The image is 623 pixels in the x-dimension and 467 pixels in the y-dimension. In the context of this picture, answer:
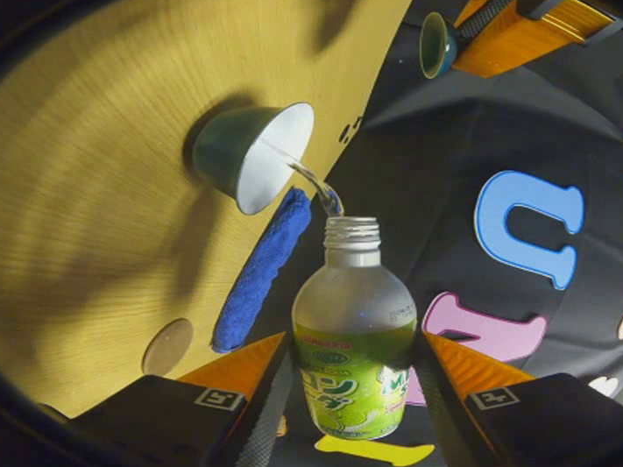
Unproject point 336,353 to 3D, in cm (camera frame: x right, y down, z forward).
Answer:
(0.9, 5.8, 10.9)

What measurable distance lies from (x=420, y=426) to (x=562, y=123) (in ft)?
2.656

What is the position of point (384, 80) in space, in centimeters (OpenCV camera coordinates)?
(14.6, -38.3, 51.5)

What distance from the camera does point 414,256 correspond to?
0.531 metres

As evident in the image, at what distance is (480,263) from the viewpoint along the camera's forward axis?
0.480 m

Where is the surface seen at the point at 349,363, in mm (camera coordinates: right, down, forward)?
(14, 64, 109)

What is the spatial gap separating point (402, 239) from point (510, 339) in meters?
0.342

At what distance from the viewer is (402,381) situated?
4.55 inches

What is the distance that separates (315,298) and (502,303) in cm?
52.5

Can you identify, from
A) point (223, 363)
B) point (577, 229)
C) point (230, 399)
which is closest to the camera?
point (230, 399)

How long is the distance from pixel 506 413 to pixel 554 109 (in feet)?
2.133

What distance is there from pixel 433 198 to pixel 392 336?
0.511m

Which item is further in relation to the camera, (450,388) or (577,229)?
(577,229)

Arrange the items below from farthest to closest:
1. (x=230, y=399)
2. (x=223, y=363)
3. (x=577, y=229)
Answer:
(x=577, y=229)
(x=223, y=363)
(x=230, y=399)

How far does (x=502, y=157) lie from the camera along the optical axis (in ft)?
1.504

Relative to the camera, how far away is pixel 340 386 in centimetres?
11.1

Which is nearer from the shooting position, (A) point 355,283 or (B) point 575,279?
(A) point 355,283

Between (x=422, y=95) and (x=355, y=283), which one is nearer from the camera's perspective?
(x=355, y=283)

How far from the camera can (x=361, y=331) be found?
10.7 cm

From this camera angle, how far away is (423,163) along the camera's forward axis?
1.781 ft

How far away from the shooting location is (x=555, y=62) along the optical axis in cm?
30.0

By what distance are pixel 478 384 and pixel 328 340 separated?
0.212ft

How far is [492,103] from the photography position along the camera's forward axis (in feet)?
1.399
